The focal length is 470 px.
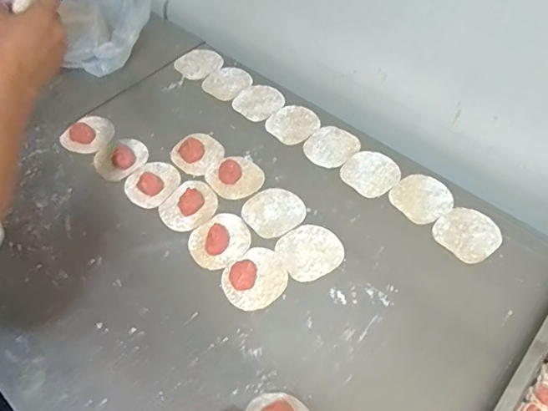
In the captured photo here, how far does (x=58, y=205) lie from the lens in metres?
0.68

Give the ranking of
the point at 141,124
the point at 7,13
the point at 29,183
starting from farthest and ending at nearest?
the point at 141,124
the point at 29,183
the point at 7,13

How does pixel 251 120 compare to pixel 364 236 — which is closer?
pixel 364 236

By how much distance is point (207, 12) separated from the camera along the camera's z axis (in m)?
1.03

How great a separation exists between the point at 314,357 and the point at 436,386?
0.14 metres

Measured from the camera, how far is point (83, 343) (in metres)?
0.56

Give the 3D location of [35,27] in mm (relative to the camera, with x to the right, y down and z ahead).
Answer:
(-254, -190, 497)

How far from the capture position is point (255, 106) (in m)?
0.80

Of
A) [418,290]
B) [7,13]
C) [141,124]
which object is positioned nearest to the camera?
[7,13]

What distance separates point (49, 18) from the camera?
1.678 feet

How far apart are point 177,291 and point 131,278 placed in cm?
6.6

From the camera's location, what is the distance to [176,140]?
76.3 cm

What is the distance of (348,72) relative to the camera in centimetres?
76.6

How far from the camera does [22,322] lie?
0.58 m

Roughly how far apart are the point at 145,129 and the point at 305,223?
0.32m

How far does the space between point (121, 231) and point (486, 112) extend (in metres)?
0.54

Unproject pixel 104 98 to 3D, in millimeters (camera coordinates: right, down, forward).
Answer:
(-301, -190, 825)

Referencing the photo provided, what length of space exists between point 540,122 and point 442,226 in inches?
7.18

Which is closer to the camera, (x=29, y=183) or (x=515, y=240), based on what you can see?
(x=515, y=240)

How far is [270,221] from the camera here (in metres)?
0.66

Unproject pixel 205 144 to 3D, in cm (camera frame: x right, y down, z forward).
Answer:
(-10.8, -9.6, 74.2)

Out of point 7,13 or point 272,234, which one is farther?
point 272,234

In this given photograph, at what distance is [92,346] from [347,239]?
351 millimetres
